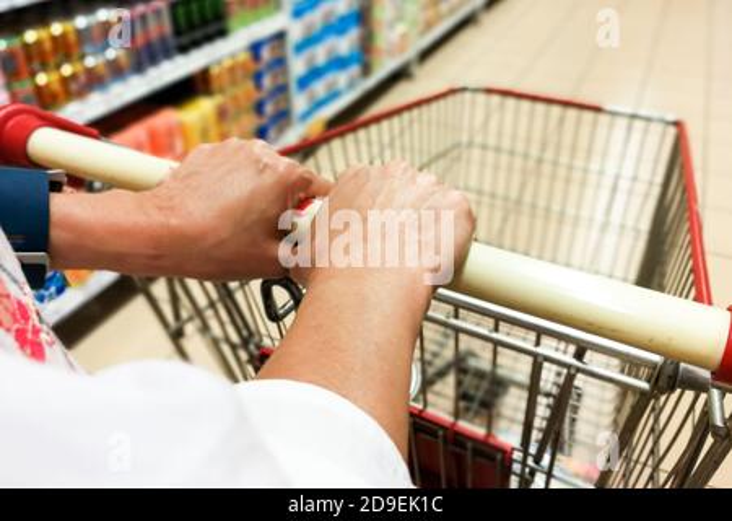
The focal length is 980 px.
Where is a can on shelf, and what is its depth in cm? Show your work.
Position in the image: (38, 49)
Edge pixels: (34, 28), (43, 70)
Size in the image = √((43 - 34)² + (70 - 28)²) = 43 px
Actual size ≈ 11.5 cm
Distance from the camera = focal length · actual size / size in the image = 980 · 11.5 / 43 = 262.1 cm
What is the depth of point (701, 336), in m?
1.263
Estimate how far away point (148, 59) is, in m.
2.986
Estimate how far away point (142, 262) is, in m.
1.446
